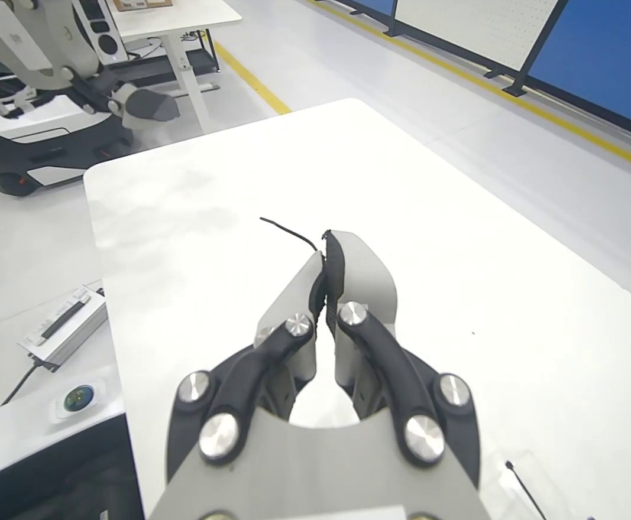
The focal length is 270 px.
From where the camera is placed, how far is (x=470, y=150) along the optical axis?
1.46 metres

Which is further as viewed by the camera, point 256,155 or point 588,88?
point 588,88

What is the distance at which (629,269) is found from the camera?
0.97m

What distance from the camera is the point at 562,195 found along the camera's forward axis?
1.21 metres

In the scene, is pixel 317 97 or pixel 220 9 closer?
pixel 220 9

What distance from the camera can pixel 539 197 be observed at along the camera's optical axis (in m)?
1.22

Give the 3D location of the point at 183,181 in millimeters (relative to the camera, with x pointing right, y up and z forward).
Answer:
(-223, 137, 474)

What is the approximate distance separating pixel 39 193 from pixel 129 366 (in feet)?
4.75

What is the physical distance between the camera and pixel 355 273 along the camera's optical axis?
96 mm

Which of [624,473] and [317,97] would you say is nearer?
[624,473]

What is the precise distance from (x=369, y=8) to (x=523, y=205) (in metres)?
2.52

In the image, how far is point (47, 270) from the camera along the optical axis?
1083mm

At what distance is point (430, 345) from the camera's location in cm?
30.4

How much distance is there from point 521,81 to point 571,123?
17.81 inches

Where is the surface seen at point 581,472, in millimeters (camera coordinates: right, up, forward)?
(252, -200, 230)

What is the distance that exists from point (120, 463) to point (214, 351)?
1.220 feet

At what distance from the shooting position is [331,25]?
7.948 ft
